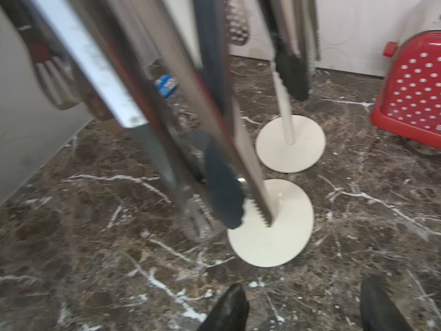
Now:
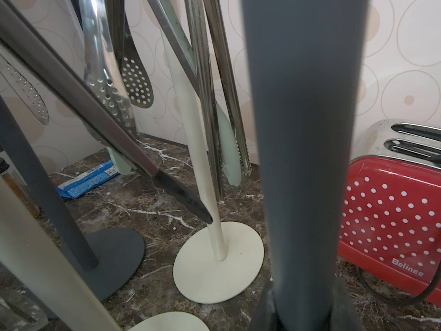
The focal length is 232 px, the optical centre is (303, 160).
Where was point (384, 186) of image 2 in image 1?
[440, 58]
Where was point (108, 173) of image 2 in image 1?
[168, 86]
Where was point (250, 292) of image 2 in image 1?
[321, 163]
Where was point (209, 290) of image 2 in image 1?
[290, 163]
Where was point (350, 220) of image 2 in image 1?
[402, 97]
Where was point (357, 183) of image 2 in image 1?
[413, 60]
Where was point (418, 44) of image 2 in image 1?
out of view
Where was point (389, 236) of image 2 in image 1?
[437, 106]
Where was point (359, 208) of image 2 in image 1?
[412, 85]
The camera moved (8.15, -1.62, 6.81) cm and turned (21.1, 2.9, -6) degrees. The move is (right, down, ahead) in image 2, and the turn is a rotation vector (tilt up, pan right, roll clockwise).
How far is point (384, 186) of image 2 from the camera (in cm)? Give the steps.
In image 1: (440, 58)
Lens distortion: small, but non-square pixels can throw off triangulation
Estimated depth ≈ 29.7 cm
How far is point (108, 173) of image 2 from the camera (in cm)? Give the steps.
In image 1: (168, 86)
Lens distortion: small, but non-square pixels can throw off triangulation
Estimated depth ≈ 52.0 cm
